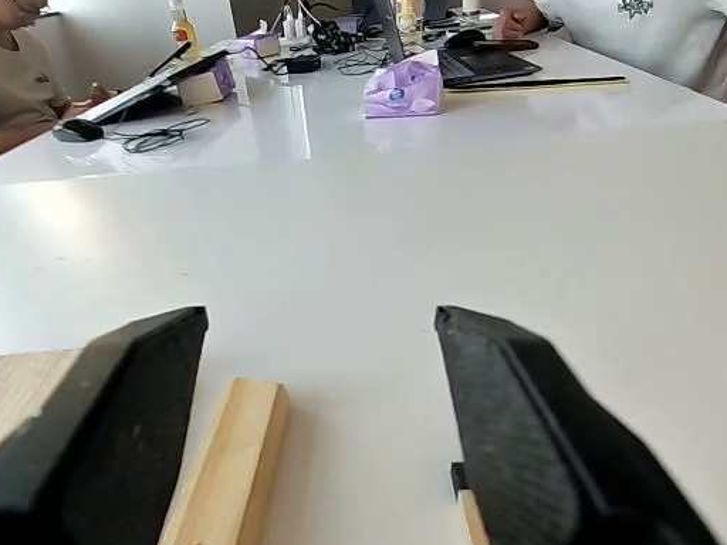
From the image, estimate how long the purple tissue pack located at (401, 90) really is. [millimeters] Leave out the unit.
122

